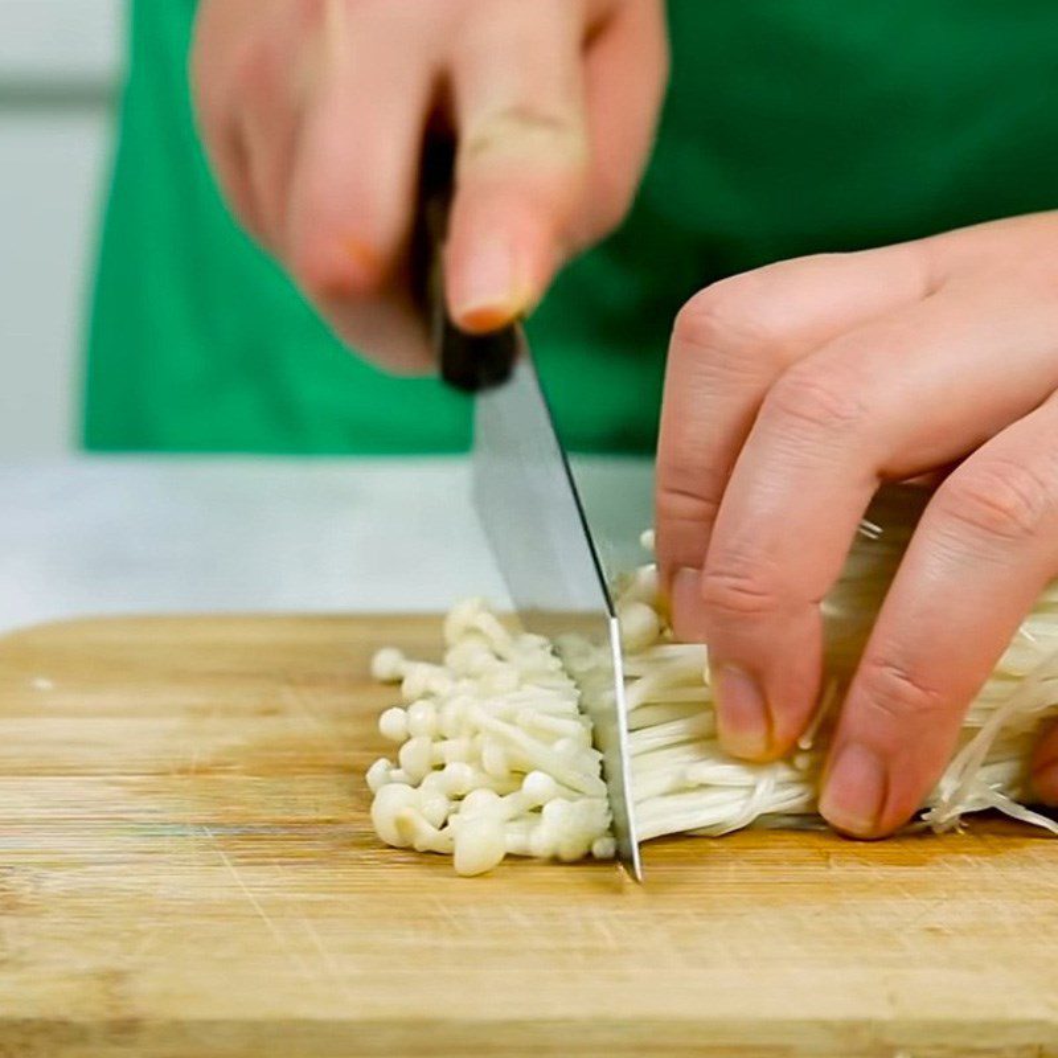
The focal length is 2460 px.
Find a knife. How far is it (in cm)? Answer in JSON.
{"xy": [529, 503], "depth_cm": 49.4}
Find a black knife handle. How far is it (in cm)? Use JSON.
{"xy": [430, 284], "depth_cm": 52.2}
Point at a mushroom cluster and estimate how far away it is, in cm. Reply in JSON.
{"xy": [489, 750], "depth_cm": 45.1}
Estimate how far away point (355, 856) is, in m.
0.434
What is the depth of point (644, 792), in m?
0.444
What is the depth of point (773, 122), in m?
0.665
